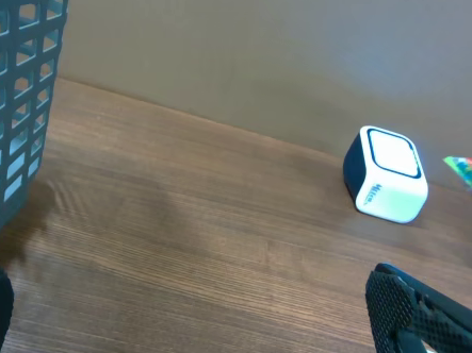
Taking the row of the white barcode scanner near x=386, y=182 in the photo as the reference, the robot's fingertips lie below it.
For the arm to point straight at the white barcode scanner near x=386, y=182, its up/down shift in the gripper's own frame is 152 mm down.
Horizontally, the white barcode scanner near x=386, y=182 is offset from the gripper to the right.
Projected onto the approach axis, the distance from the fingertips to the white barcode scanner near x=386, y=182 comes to 328 mm.
